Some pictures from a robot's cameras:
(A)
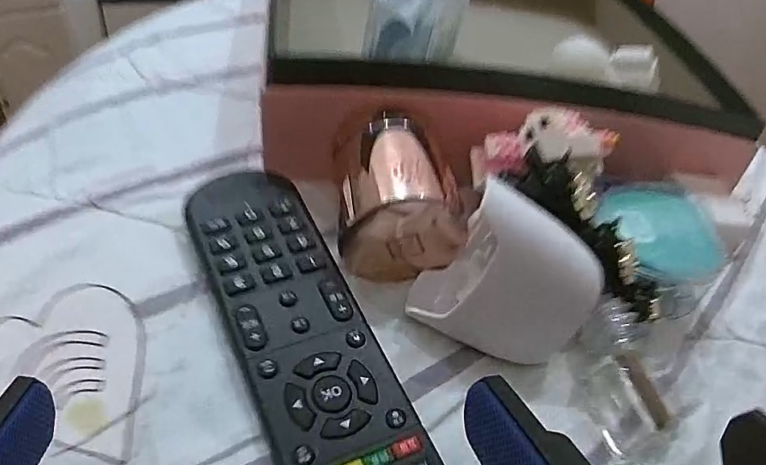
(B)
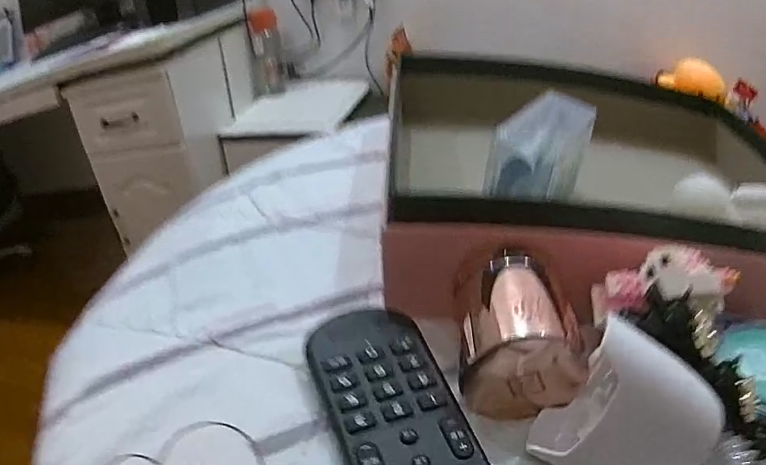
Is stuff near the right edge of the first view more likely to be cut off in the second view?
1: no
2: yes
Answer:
2
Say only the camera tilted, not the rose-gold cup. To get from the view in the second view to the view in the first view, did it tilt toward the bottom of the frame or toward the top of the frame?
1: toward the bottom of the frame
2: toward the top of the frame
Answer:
1
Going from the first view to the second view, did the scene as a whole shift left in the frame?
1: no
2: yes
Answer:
1
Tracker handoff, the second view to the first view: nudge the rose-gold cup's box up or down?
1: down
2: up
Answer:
2
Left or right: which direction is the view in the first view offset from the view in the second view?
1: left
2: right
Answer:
2
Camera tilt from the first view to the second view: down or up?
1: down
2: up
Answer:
2
